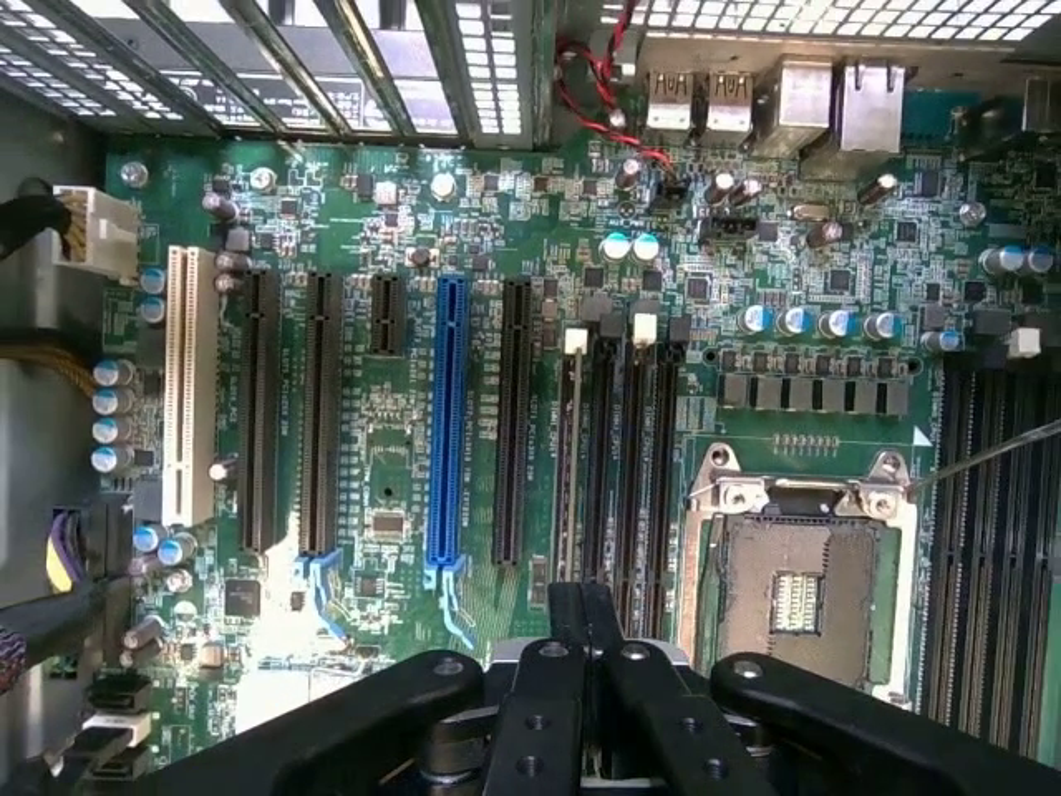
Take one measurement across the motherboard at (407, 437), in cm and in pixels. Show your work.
True size ~ 26.8 cm
Edges: (109, 453), (940, 409)
Apparent size = sqrt((940 - 109)**2 + (453 - 409)**2) = 832 px
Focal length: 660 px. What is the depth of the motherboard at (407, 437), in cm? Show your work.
Depth = focal length * true size / apparent size = 660 * 26.8 / 832 = 21.3 cm
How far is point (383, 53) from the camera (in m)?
0.154
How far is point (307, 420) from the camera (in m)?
0.208
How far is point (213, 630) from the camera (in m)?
0.217
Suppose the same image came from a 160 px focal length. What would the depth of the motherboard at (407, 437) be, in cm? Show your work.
Depth = focal length * true size / apparent size = 160 * 26.8 / 832 = 5.2 cm
